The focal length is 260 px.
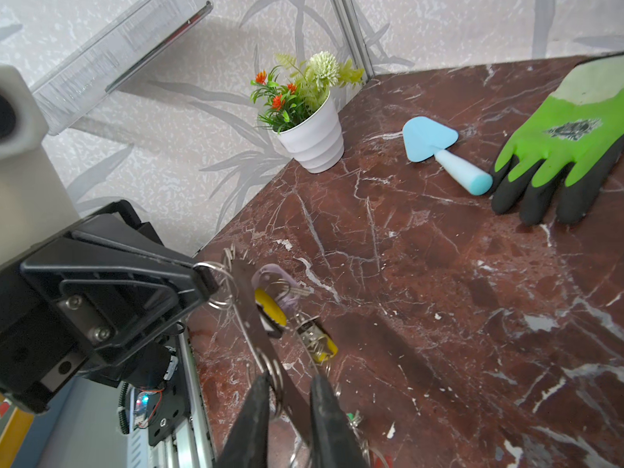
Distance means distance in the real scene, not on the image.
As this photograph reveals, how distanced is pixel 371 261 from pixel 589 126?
0.270 m

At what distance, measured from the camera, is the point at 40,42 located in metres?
0.419

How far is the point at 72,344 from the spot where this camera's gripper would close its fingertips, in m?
0.120

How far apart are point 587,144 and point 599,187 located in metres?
0.050

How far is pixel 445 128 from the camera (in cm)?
43.9

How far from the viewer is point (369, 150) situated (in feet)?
1.734

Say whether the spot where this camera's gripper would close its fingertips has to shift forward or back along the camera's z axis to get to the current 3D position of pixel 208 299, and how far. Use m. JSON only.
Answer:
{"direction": "forward", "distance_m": 0.018}

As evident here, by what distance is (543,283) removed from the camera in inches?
10.53

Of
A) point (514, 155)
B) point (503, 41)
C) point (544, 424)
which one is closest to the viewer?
point (544, 424)

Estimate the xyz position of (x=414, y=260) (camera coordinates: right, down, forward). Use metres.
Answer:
(0.125, 0.031, 0.342)

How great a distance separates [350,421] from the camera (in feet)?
0.872

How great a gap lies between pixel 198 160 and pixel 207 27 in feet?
0.865

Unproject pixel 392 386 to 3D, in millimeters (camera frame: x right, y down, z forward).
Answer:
(78, 142, 269)

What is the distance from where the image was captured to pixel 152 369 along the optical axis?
0.376 meters

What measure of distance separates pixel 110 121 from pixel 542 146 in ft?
2.356

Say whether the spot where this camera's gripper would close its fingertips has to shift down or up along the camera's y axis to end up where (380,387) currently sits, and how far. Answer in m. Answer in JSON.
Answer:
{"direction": "down", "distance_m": 0.094}

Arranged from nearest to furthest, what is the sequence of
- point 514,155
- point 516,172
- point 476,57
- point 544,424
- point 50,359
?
point 50,359 < point 544,424 < point 516,172 < point 514,155 < point 476,57

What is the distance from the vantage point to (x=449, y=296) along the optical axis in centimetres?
29.8

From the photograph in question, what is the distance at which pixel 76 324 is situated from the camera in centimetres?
11.7

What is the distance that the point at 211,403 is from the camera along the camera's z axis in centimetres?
35.2

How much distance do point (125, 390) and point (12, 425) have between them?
222 millimetres

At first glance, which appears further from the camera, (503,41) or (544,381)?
(503,41)

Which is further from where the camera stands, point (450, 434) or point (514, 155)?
point (514, 155)

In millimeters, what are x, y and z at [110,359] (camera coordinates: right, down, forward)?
(-106, 62, 127)

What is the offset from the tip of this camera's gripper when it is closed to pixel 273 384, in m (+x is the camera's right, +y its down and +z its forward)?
(-0.004, 0.001, 0.003)

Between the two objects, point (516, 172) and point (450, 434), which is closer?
point (450, 434)

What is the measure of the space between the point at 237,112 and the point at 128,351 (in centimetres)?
62.1
